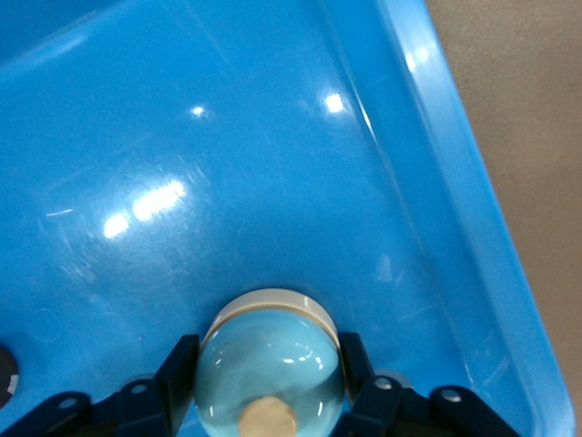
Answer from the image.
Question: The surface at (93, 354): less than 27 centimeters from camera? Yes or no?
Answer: Yes

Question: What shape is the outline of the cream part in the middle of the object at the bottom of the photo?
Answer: It is round.

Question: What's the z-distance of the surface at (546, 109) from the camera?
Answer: 13.9 centimeters

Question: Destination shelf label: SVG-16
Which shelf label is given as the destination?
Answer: The destination shelf label is SVG-16.

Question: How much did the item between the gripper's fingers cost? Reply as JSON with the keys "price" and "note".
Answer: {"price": null, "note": "The price can't be told from the photo."}

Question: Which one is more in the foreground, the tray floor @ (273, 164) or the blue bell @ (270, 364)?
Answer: The blue bell

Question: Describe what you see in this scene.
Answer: A black gripper reaches in from the bottom of the view, with its fingers on either side of a shiny, light blue domed object that has a cream rim and a cream knob-like part. Beneath it is a glossy, scratched blue tray reflecting several bright lights. A plain brown surface shows beyond the tray's edge on the right.

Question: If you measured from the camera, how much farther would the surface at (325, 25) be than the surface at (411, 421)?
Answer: 3.5 centimeters

